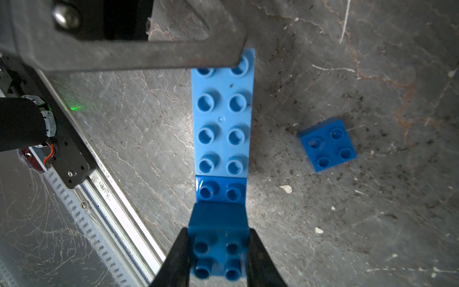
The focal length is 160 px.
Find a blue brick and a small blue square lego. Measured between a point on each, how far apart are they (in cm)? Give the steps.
Blue brick: at (222, 88), depth: about 8.0 cm
Small blue square lego: at (325, 140), depth: about 12.9 cm
Gap across the image: about 8.7 cm
Depth gap = 12.9 - 8.0 = 4.9 cm
Total distance = sqrt(gap across the image^2 + depth gap^2) = sqrt(8.7^2 + 4.9^2) = 10.0 cm
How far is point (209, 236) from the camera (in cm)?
8.3
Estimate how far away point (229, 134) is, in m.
0.085
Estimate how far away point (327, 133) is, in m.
0.127
